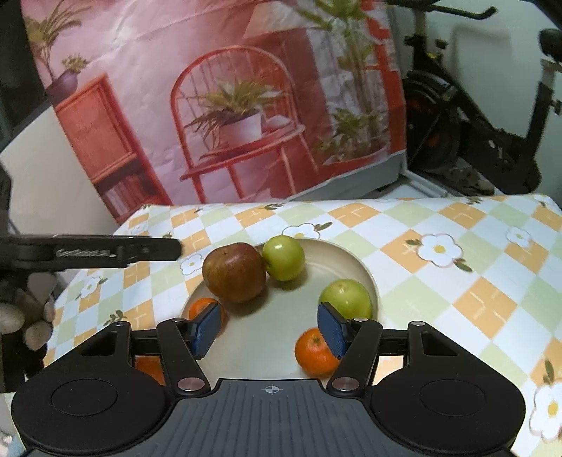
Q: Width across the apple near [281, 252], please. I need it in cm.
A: My estimate is 4.1 cm.
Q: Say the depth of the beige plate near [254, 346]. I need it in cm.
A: Roughly 23.5 cm.
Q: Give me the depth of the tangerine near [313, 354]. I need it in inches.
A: The camera is 7.2 in from the tangerine near [313, 354].
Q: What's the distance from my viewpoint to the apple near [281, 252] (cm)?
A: Approximately 26.4 cm.
